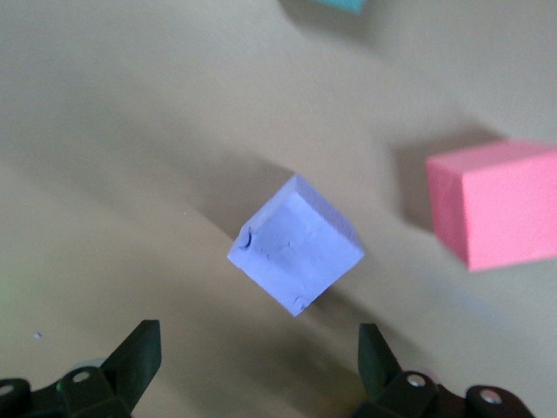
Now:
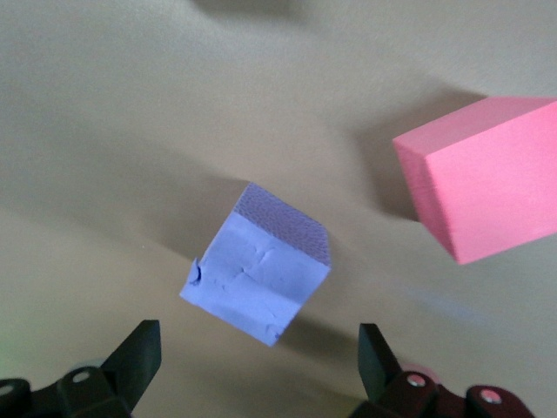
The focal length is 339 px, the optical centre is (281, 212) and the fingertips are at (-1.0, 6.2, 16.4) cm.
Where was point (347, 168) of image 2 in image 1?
[382, 177]
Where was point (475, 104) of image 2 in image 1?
[499, 142]
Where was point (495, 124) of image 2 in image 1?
[520, 160]
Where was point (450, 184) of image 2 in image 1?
[475, 202]
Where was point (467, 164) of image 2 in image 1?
[491, 188]
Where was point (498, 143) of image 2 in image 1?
[519, 175]
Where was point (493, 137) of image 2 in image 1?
[517, 169]
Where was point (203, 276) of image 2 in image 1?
[252, 243]
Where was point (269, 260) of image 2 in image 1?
[314, 239]
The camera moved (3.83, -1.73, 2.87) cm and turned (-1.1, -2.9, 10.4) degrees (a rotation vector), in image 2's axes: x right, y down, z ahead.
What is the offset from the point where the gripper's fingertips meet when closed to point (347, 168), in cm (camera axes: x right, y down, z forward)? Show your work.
Same point in image 1: (382, 177)
Lens distortion: small
Corrected for the turn = (382, 177) rotated by (1.1, 2.9, -10.4) degrees = (392, 150)
Disparity in x = 392 - 347 = 45 px
Pixels from centre = 392 - 281 = 111 px
Depth = (focal length * move right - pixels from centre * move ahead) / disparity = (339 * 3.83 - 111 * 2.87) / 45 = (1298.37 - 318.57) / 45 = 979.8 / 45 = 21.8 cm
Right of the camera = (x - centre x) * depth / focal length = (347 - 281) * 21.8 / 339 = 4.2 cm
Down from the camera = (y - centre y) * depth / focal length = (168 - 212) * 21.8 / 339 = -2.8 cm
Offset = (right, down, depth) - fingertips = (4.2, -2.8, 21.8) - (-1.0, 6.2, 16.4) = (5.2, -9.0, 5.4) cm
Is that point where the fingertips would close? no
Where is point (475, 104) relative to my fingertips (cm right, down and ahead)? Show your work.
Same point in image 1: (499, 142)
Lens distortion: small
Corrected for the turn = (499, 142) rotated by (1.1, 2.9, -10.4) degrees = (508, 91)
Disparity in x = 508 - 475 = 33 px
Pixels from centre = 508 - 281 = 227 px
Depth = (focal length * move right - pixels from centre * move ahead) / disparity = (339 * 3.83 - 227 * 2.87) / 33 = (1298.37 - 651.49) / 33 = 646.88 / 33 = 19.6 cm
Right of the camera: about 11.3 cm
Down from the camera: about -6.4 cm
Offset = (right, down, depth) - fingertips = (11.3, -6.4, 19.6) - (-1.0, 6.2, 16.4) = (12.3, -12.6, 3.2) cm
Is that point where the fingertips would close? no
